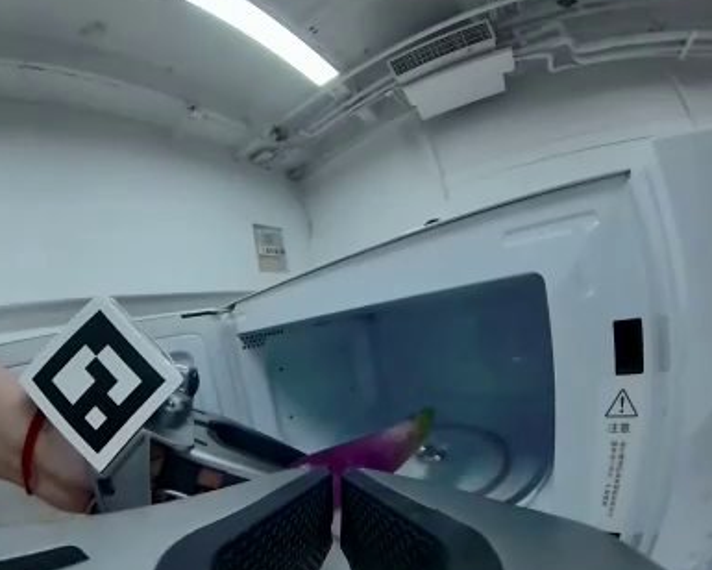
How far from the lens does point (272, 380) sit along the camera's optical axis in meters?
0.314

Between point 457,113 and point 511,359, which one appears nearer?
point 511,359

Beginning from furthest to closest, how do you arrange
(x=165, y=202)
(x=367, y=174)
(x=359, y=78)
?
(x=367, y=174)
(x=359, y=78)
(x=165, y=202)

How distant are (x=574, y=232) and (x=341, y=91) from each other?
2.925 meters

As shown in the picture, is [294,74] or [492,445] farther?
[294,74]

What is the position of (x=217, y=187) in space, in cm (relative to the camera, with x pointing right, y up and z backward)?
(-134.2, 98.8, -253.2)

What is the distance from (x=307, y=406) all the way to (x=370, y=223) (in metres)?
2.863

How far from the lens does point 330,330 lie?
0.415 m

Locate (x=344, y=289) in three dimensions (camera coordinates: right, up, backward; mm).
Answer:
(-7, -3, -176)

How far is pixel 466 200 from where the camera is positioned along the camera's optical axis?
8.450 feet

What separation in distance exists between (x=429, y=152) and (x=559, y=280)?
3031 millimetres

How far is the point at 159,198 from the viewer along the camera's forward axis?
2031 millimetres

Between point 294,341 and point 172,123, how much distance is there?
287.7 cm

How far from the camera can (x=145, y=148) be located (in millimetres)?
1968

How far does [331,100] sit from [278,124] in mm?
579

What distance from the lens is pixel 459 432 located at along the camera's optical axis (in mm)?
335

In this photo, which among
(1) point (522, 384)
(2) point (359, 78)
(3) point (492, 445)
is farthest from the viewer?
(2) point (359, 78)

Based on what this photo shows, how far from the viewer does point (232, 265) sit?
2512 mm

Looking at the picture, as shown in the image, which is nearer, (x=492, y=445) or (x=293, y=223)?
(x=492, y=445)

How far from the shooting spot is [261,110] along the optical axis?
256.2 cm

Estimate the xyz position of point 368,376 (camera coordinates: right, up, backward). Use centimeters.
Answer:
(2.3, -15.5, -45.4)

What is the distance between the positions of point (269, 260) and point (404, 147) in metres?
1.867

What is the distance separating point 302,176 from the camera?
3471 millimetres
